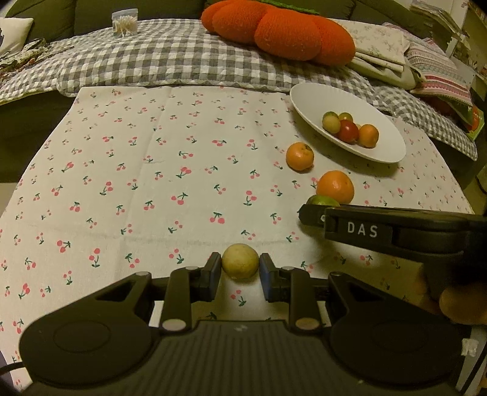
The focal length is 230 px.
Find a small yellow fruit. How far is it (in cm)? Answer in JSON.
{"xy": [239, 259], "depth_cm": 15.2}
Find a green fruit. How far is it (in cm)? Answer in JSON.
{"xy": [332, 125], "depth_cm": 29.7}
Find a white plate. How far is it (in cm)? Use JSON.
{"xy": [312, 99], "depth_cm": 34.6}
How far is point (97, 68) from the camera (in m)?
0.31
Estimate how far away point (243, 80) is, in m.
0.36
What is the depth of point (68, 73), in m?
0.29
